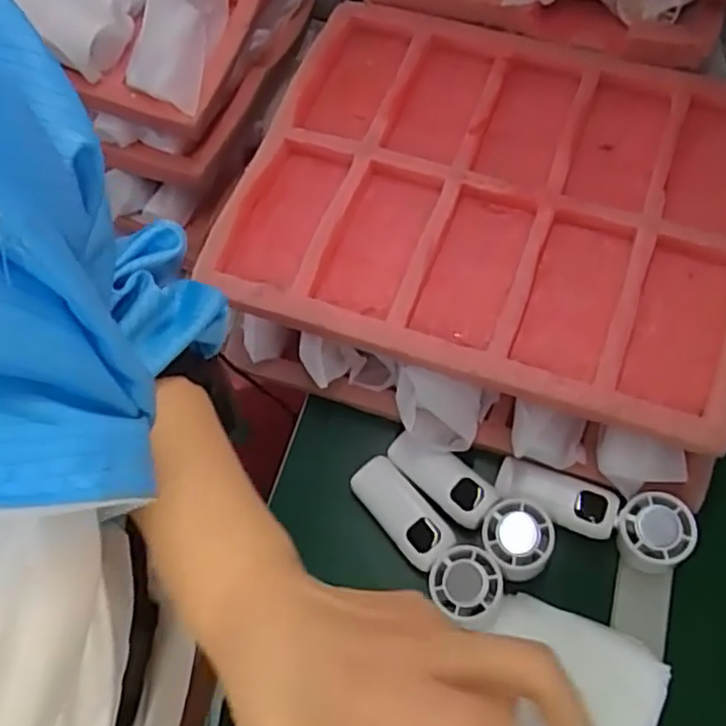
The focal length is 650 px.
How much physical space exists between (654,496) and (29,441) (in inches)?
17.76

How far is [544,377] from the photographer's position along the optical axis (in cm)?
47.5

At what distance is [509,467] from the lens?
21.54 inches

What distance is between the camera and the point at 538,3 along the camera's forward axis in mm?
586

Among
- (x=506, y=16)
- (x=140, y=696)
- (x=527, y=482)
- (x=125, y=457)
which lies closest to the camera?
(x=125, y=457)

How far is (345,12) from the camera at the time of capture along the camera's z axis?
2.107 ft

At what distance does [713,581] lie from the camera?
1.716 feet

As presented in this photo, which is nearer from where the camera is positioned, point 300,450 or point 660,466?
point 660,466

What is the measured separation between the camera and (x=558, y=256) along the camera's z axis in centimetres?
53.5

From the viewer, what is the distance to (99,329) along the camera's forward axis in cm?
20.6

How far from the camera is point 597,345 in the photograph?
1.616ft

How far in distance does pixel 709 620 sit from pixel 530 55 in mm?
526

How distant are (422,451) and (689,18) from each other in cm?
46.1

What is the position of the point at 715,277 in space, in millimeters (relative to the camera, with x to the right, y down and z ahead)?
(285, -69, 506)

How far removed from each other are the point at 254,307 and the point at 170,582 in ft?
0.926

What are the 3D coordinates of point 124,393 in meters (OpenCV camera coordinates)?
(-0.080, 0.010, 0.225)

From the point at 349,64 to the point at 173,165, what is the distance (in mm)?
210

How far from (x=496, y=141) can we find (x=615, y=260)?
0.525 feet

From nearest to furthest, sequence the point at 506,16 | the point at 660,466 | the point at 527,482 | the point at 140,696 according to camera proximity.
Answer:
the point at 140,696, the point at 660,466, the point at 527,482, the point at 506,16

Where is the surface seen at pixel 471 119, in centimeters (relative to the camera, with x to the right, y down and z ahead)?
(9.7, -21.6, 56.4)

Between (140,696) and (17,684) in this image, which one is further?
(140,696)

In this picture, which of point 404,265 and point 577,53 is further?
point 577,53

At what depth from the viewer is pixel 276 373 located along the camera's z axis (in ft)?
1.952
